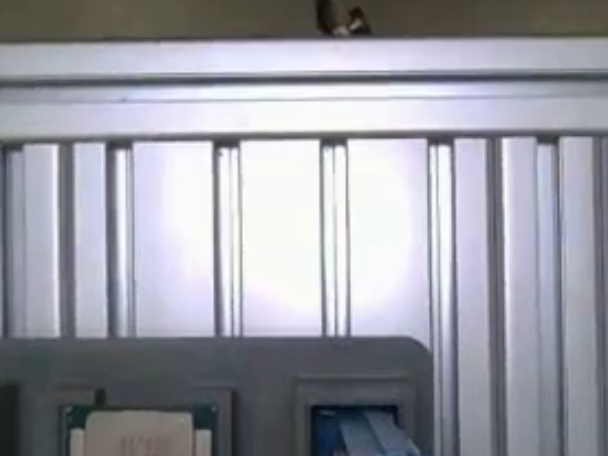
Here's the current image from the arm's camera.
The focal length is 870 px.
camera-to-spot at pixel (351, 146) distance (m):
0.322
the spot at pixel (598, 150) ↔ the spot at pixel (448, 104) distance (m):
0.058
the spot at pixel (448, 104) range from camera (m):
0.322
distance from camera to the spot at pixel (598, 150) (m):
0.319
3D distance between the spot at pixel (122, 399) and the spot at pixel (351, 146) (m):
0.122
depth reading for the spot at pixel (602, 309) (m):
0.313
